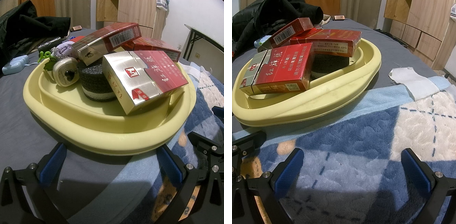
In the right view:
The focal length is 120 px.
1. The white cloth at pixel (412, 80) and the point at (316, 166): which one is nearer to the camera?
the point at (316, 166)
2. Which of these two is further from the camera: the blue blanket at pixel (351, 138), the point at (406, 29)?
the point at (406, 29)
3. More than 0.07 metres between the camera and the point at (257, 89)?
yep
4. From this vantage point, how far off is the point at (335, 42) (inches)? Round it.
5 inches
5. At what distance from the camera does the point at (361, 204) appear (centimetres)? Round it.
7 centimetres
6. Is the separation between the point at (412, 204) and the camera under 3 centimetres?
nope
